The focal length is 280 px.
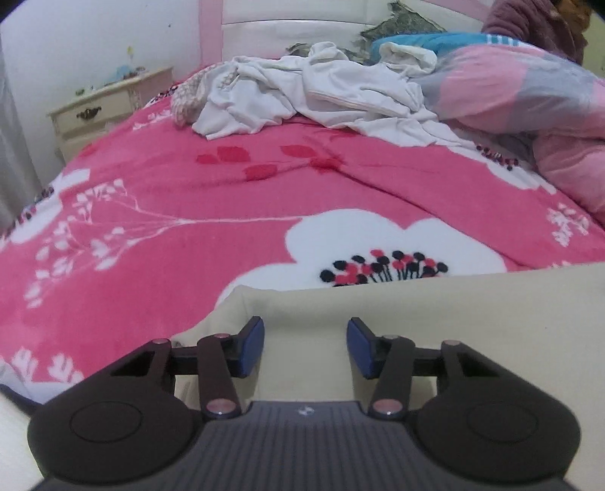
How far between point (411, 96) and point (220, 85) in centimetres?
38.1

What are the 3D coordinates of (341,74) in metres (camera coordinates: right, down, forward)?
(0.066, -0.343, 0.436)

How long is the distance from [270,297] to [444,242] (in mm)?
172

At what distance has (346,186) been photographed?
1.017ft

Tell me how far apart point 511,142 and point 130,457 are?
0.657m

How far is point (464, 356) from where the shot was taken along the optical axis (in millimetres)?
85

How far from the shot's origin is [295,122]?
46.6 cm

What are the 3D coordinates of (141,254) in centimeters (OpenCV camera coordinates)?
(-14.7, -0.5, 22.3)

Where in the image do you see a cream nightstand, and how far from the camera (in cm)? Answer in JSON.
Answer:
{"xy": [102, 110], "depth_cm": 88.8}

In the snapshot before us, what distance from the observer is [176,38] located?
1.045m

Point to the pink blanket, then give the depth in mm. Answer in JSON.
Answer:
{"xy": [189, 212], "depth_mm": 269}

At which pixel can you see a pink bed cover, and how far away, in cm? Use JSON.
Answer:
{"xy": [212, 212], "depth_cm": 27.0}

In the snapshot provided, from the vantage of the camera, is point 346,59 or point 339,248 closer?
point 339,248

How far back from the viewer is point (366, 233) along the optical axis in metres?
0.252

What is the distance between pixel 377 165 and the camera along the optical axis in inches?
13.55

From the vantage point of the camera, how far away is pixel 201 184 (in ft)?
1.008

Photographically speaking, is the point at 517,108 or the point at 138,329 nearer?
the point at 138,329

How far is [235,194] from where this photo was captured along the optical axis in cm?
29.4

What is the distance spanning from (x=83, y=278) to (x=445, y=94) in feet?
2.169

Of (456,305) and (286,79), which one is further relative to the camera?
(286,79)
